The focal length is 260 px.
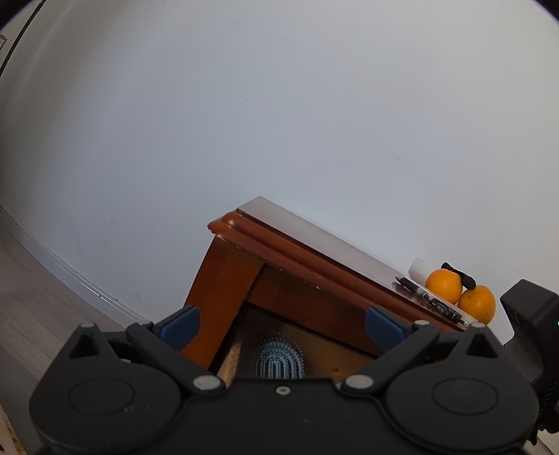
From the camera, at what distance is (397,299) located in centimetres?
20.8

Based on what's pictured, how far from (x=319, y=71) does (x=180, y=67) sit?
35.5 centimetres

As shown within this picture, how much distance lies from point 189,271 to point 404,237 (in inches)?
21.69

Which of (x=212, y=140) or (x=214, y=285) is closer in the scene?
(x=214, y=285)

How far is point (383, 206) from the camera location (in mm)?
602

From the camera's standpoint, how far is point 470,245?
2.089ft

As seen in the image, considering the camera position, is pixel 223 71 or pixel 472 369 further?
pixel 223 71

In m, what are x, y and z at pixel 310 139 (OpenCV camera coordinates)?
(0.058, -0.233, 0.567)

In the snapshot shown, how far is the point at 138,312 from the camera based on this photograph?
1.996ft

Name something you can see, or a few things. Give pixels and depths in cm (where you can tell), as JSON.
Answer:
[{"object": "blue hairbrush", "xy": [278, 362], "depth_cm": 29.5}, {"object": "drawer", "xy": [230, 356], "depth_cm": 22.7}, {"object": "nightstand", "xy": [300, 242]}, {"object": "black pen", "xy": [432, 300]}]

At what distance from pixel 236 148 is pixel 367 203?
339 millimetres

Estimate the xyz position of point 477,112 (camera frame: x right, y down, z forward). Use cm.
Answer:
(58.8, -39.1, 55.1)

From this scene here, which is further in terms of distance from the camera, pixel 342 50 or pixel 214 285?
pixel 342 50

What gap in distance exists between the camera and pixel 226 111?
54.3 centimetres

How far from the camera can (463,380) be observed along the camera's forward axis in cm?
4.9

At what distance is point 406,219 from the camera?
0.611 m

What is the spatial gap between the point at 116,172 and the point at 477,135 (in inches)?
40.35

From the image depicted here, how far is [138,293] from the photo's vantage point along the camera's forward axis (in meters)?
0.600
